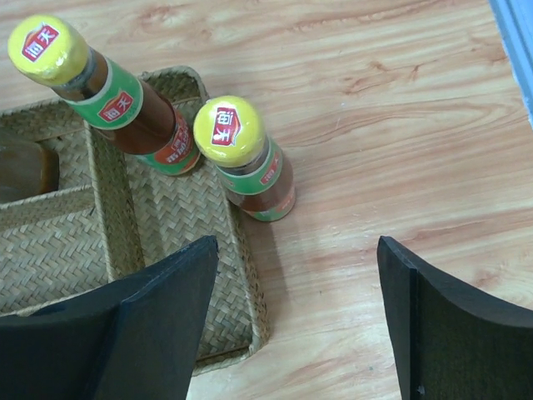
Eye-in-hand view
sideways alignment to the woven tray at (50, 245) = left: 25 cm
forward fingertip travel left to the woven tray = 10 cm
